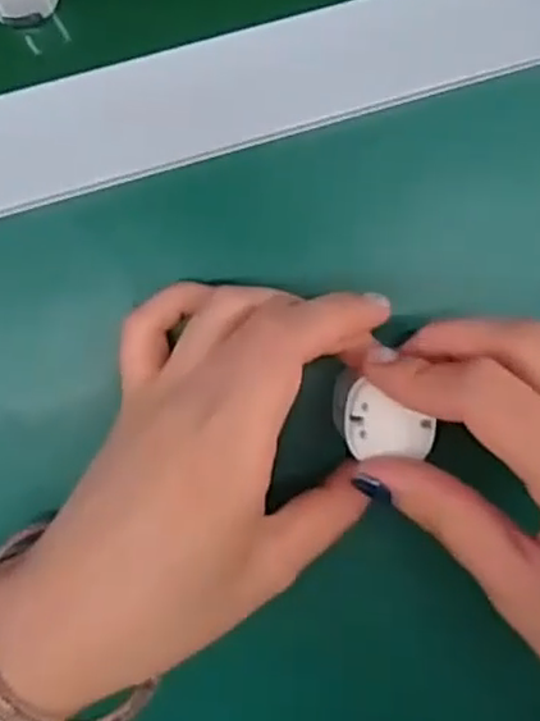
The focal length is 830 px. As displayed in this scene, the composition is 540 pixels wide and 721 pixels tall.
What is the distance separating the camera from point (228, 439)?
0.232 m

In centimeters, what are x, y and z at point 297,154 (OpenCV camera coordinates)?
(1.1, -8.1, 31.4)

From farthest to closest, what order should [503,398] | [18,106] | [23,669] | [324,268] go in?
[324,268], [18,106], [23,669], [503,398]

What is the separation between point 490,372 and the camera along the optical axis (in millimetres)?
225

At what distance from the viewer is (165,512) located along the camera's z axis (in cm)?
23.7

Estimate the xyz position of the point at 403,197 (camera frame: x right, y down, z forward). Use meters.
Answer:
(0.052, -0.064, 0.318)

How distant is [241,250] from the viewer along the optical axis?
0.318 metres

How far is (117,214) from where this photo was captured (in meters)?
0.298

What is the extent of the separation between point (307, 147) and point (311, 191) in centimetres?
1.7

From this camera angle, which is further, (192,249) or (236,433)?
(192,249)

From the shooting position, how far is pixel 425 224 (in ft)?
1.044

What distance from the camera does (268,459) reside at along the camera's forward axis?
238 millimetres

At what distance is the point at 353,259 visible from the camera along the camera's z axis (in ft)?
1.059

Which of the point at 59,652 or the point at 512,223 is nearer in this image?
the point at 59,652

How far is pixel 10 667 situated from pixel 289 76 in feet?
0.680

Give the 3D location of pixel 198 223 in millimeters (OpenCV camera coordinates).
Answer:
(-27, -53, 312)

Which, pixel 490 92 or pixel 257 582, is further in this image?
pixel 490 92

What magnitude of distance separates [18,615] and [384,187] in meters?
0.191

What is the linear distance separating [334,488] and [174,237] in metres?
0.108

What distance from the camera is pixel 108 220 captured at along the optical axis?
11.64 inches

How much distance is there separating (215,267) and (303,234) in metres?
0.037

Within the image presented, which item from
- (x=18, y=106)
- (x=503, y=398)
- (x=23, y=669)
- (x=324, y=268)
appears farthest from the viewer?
(x=324, y=268)

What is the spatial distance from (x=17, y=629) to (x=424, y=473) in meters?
0.123
